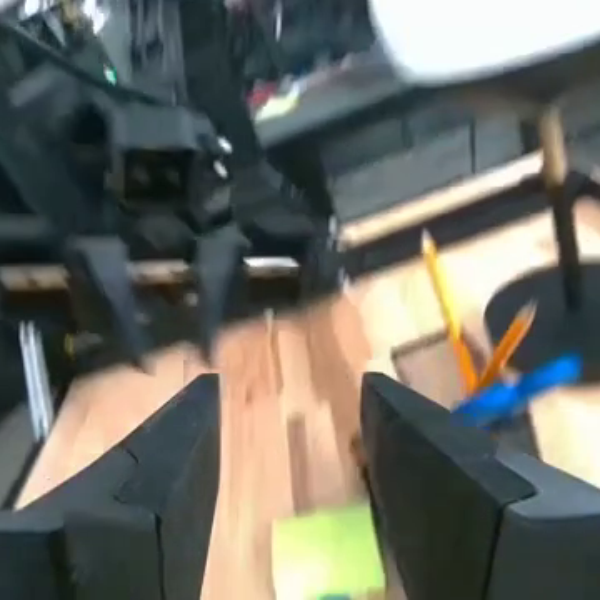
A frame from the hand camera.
In the gripper's own frame, what is the left/right and up/down move toward the pen located at 497,402, in millimetres? Say it as you would aloud. right by one hundred three millimetres; down by seventy-two millimetres
How far in front of the tool tip does the pencil located at 454,339 sit along the gripper's pointing direction, ignoring sideways offset, in millimetres? Say it as you would aloud. two hundred fifty-eight millimetres
Do we move right or left to line up with the pencil located at 454,339? right
The pen located at 497,402 — how far ahead of the fingertips along the approach axis, in millimetres? Say it as you would aloud. one hundred seventeen millimetres
